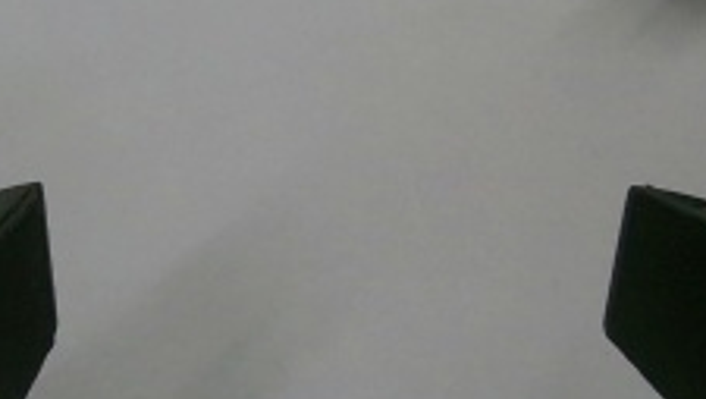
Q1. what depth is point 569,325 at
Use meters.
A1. 0.215 meters.

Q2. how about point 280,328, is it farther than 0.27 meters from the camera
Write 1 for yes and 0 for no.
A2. 0

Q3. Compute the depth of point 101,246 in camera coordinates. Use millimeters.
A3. Roughly 176 millimeters from the viewpoint.

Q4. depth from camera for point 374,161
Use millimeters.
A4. 225 millimeters.

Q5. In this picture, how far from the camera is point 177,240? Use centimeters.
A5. Somewhere near 18.5 centimeters.

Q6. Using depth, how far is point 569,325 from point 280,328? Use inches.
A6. The distance is about 3.6 inches.

